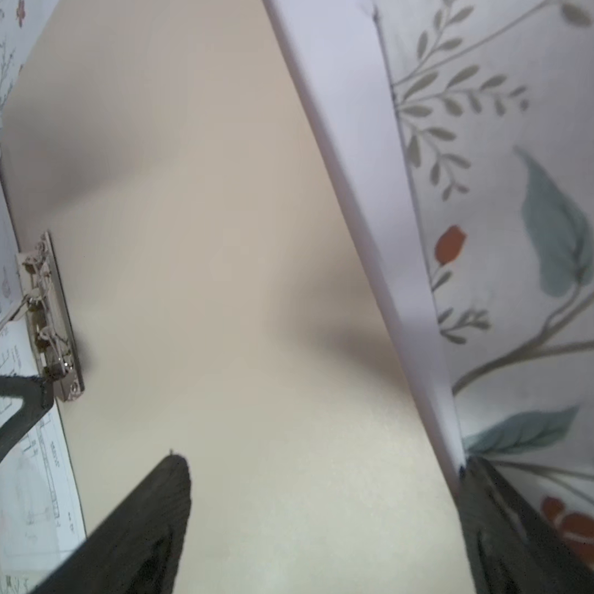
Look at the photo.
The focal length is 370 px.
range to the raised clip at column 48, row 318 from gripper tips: 8.7 in
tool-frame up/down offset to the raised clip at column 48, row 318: 1.7 in down
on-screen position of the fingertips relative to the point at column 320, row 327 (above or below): below
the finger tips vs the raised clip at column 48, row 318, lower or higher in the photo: lower
